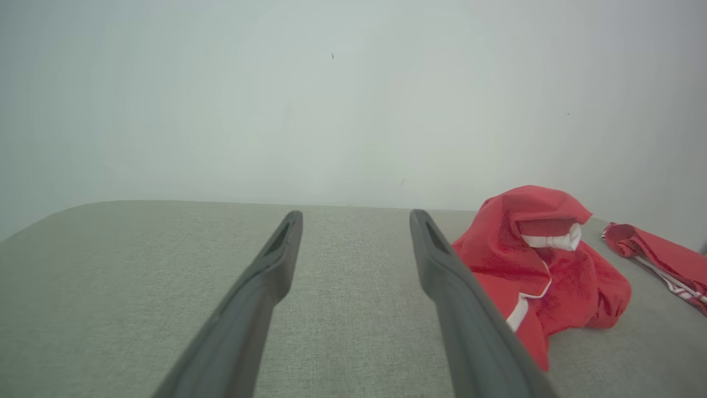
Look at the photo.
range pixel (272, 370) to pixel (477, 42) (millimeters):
647
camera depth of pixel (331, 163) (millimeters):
591
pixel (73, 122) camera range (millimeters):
482
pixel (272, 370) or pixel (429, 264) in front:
pixel (429, 264)
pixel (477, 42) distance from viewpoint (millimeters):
531
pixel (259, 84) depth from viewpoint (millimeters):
507
